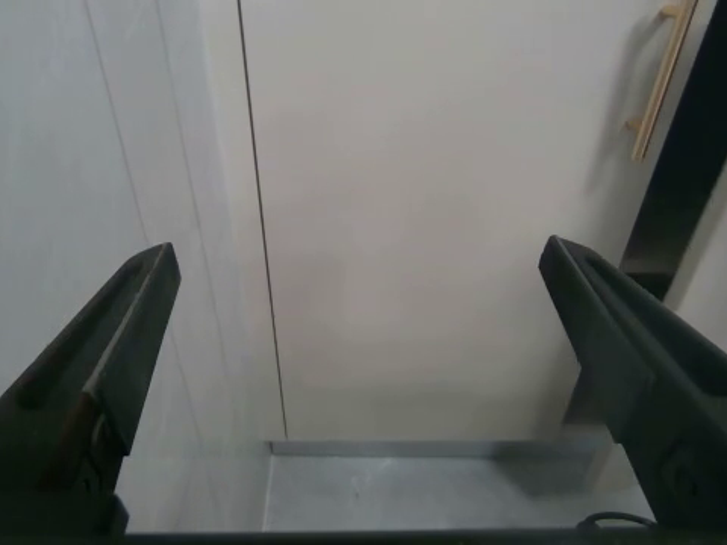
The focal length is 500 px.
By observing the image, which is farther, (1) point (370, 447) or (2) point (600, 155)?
(1) point (370, 447)

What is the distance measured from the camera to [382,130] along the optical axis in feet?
1.774

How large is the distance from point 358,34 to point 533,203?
0.935 feet

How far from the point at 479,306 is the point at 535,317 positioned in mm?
77

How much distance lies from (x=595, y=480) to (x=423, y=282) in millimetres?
490

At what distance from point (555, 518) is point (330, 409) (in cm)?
39.1

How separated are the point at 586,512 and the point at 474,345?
0.341m

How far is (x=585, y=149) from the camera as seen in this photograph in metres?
0.547

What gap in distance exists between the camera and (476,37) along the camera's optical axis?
0.487 m

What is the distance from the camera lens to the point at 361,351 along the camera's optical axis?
77.0cm

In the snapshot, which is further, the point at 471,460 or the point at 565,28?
the point at 471,460

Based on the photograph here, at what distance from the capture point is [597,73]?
19.64 inches

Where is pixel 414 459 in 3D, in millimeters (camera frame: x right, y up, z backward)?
(86, -323, -857)

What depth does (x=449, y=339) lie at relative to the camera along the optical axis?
2.417ft

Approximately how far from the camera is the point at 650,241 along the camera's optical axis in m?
0.616

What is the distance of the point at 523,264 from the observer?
655mm

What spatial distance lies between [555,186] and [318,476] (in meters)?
0.574

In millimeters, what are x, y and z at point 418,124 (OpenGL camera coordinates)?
(58, 159, -538)

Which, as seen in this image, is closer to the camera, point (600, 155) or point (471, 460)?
point (600, 155)

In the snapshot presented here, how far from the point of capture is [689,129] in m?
0.528

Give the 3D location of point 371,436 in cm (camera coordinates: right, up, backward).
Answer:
(1.4, -29.3, -88.3)
